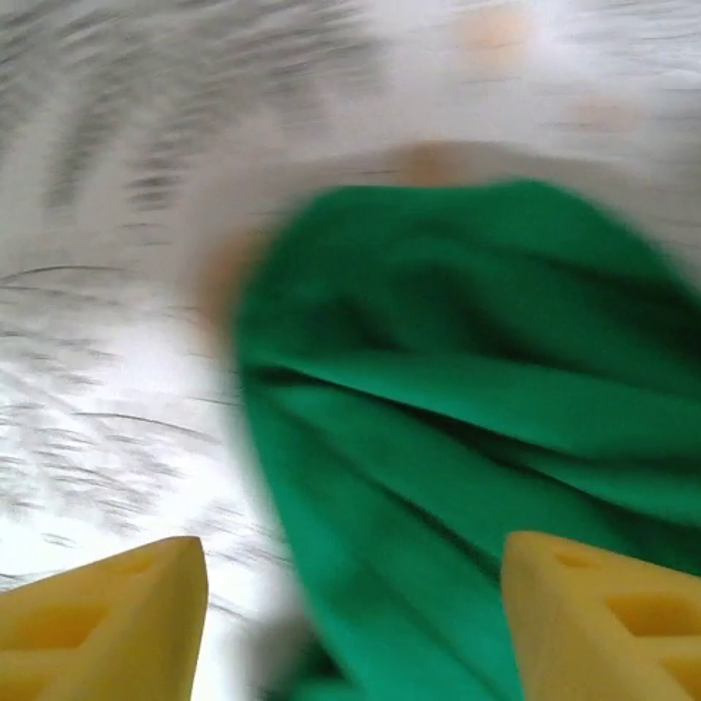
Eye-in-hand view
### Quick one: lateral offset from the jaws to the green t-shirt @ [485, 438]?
Laterally, the green t-shirt @ [485, 438] lies away from the gripper tips by 1.5 in to the right.

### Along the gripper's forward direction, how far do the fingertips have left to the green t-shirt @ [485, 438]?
The forward distance from the fingertips along the tool axis to the green t-shirt @ [485, 438] is 2.4 in.

